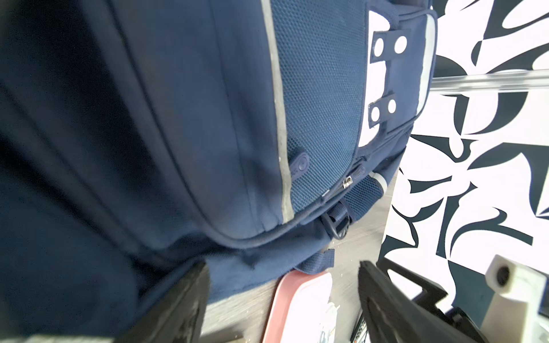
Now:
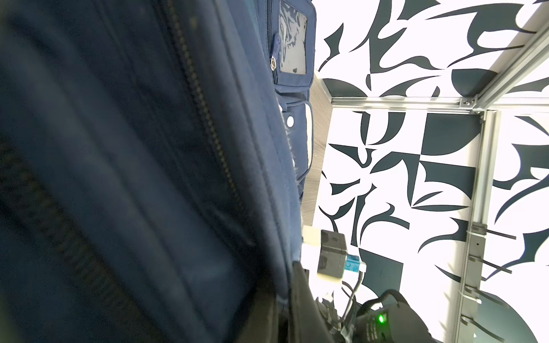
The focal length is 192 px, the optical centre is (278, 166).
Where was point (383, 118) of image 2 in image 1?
[490, 101]
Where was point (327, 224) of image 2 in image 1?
[403, 228]
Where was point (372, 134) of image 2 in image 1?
[471, 122]
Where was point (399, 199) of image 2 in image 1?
[515, 205]
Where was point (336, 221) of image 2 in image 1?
[416, 225]
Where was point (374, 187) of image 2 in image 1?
[473, 186]
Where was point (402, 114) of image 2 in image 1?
[522, 94]
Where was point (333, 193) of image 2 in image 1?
[412, 191]
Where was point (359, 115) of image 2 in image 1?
[453, 99]
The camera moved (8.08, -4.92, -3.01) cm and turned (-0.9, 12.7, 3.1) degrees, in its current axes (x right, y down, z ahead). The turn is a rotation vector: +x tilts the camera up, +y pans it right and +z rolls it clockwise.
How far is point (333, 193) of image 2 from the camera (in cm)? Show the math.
In image 1: (412, 191)
Lens distortion: small
With the camera's turn undone = (412, 191) rotated by (0.9, -12.7, -3.1) degrees = (357, 180)
Parallax in x = 357 - 333 = 24 px
Pixels from centre = 357 - 278 = 79 px
Depth = (focal length · move right - pixels from centre · move ahead) / parallax = (192 · 8.08 - 79 · (-3.01)) / 24 = (1551.36 - (-237.79)) / 24 = 1789.15 / 24 = 74.5 cm
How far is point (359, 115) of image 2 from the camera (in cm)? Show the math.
In image 1: (453, 99)
Lens distortion: small
With the camera's turn undone = (453, 99) rotated by (0.9, -12.7, -3.1) degrees = (385, 99)
Parallax in x = 385 - 359 = 26 px
Pixels from centre = 385 - 278 = 107 px
Depth = (focal length · move right - pixels from centre · move ahead) / parallax = (192 · 8.08 - 107 · (-3.01)) / 26 = (1551.36 - (-322.07)) / 26 = 1873.43 / 26 = 72.1 cm
